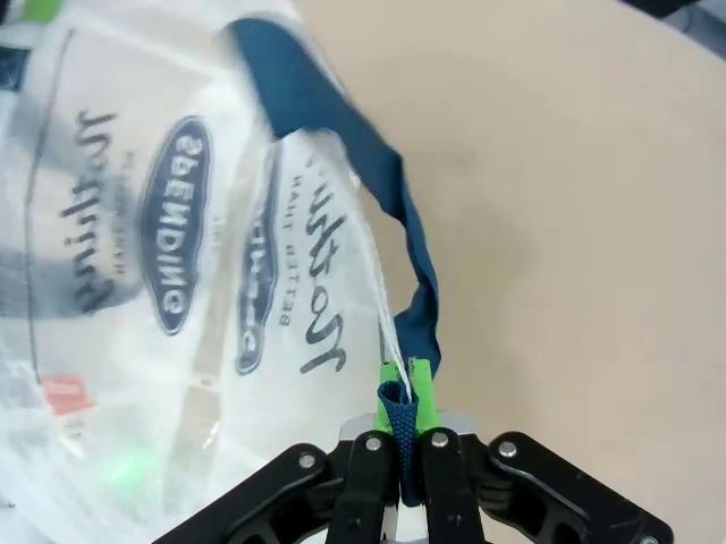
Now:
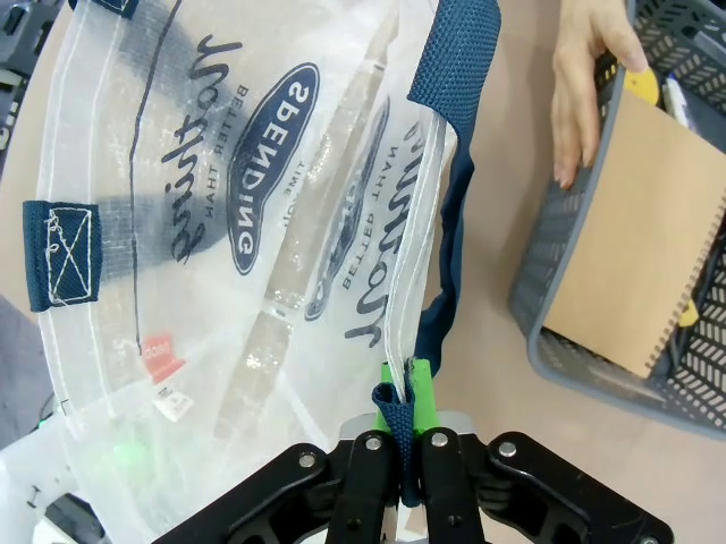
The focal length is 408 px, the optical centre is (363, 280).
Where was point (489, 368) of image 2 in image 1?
[453, 365]
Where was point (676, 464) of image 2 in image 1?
[671, 451]
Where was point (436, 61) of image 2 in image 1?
moved
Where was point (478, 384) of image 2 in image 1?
[443, 381]
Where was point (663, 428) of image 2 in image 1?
[651, 416]
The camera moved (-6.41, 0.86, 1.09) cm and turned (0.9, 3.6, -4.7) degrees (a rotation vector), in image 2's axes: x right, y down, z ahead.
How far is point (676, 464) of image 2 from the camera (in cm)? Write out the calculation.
Same point in image 1: (671, 451)
Lens distortion: too large to triangulate
Depth ≈ 36.3 cm
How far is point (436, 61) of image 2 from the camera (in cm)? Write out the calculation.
Same point in image 1: it moved, so can't triangulate
Depth ≈ 9.8 cm
